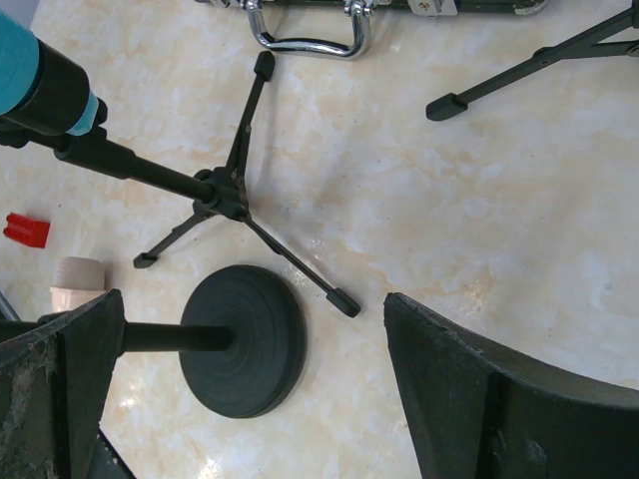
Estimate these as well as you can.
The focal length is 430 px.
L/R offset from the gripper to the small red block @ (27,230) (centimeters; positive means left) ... 27.0
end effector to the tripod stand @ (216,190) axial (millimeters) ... 142
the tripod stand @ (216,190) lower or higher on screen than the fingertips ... higher
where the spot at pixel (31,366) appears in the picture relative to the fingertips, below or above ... below
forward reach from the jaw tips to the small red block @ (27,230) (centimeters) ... 25.2
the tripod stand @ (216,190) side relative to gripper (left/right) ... left
